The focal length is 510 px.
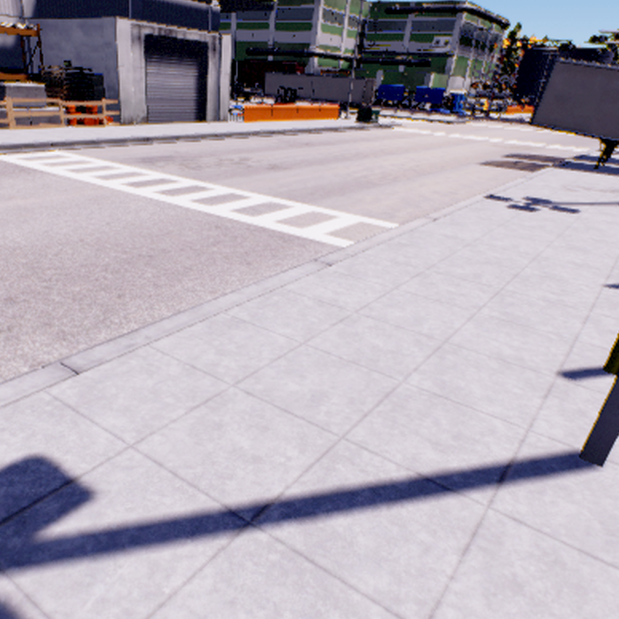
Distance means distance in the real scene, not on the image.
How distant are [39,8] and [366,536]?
36792mm

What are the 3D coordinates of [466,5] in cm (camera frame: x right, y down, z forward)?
(2291, -4522, 8605)

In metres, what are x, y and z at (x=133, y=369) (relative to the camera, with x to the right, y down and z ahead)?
(-1.83, 0.63, 5.06)

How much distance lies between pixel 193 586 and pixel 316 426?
1.94 metres

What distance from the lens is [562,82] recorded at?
1014 inches

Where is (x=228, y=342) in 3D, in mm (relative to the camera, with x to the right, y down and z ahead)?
(-961, 399, 5872)

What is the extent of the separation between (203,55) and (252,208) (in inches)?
905

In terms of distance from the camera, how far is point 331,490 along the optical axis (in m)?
3.81

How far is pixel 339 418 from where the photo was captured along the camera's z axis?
4706 mm

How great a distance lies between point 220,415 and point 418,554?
2037 millimetres

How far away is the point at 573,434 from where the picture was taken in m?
4.95

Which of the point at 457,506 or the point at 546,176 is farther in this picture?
the point at 546,176

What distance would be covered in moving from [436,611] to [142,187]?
14.2 m

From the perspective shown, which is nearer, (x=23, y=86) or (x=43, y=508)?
(x=43, y=508)

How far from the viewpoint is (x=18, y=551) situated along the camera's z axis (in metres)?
2.89

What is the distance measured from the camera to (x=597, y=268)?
10.3 meters

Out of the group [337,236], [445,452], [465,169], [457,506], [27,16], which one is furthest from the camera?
[27,16]

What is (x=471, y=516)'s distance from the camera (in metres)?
3.77

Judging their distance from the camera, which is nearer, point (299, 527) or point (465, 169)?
point (299, 527)

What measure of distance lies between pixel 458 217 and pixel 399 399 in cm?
925

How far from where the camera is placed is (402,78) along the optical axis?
8660 cm

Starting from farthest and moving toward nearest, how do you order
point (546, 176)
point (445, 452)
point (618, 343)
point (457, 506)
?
point (546, 176), point (618, 343), point (445, 452), point (457, 506)

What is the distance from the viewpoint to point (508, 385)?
570 centimetres
